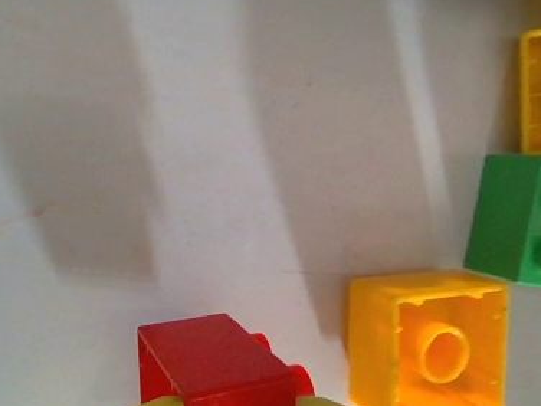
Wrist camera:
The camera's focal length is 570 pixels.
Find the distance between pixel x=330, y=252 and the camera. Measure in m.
Approximately 0.141 meters
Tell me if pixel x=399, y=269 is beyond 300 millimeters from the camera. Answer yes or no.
No
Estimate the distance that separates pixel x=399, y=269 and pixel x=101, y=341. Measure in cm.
Approximately 7.7 centimeters
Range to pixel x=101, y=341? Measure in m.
Approximately 0.121 meters
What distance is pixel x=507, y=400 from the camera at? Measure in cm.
Approximately 16.9 centimeters
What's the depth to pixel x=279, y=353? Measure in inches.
Approximately 5.4 inches
